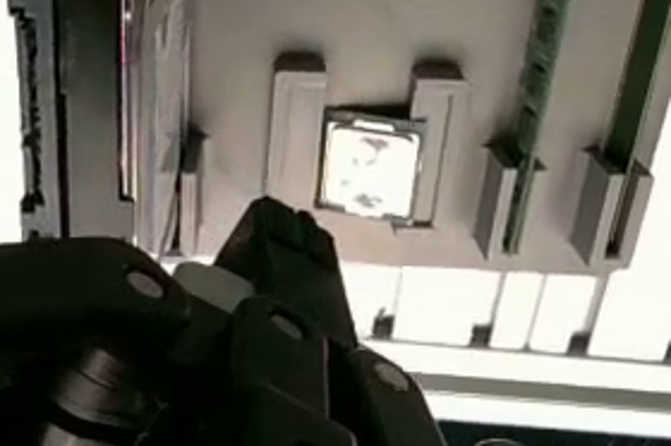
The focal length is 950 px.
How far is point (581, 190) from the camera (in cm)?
33.9
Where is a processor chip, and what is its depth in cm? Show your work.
Pixel: (367, 152)
Edge pixels: (363, 217), (376, 119)
Size in pixels = sqrt((376 - 363)^2 + (217 - 119)^2) = 99 px
Real size ≈ 3.5 cm
Depth = focal length * real size / size in pixels = 950 * 3.5 / 99 = 33.6 cm
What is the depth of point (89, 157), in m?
0.19
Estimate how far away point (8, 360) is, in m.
0.10
